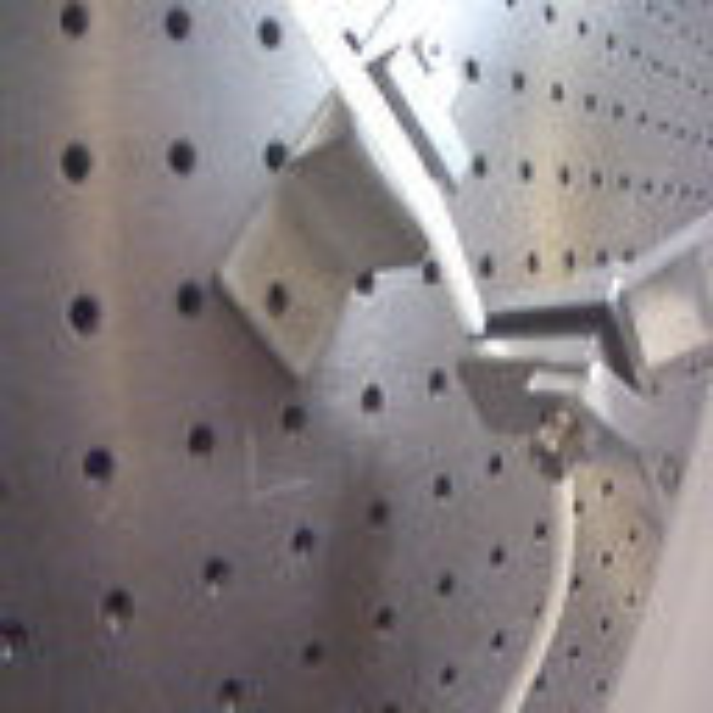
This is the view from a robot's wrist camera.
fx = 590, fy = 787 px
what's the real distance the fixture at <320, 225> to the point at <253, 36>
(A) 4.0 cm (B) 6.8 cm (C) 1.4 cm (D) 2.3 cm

A

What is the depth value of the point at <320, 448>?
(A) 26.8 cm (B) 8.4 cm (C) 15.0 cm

C

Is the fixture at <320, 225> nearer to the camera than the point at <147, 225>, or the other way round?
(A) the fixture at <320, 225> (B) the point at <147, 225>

B

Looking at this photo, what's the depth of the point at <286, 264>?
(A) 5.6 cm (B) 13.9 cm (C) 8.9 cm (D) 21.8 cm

B

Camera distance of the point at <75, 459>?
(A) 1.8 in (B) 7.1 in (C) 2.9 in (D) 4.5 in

D

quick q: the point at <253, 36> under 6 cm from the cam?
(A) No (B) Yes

A

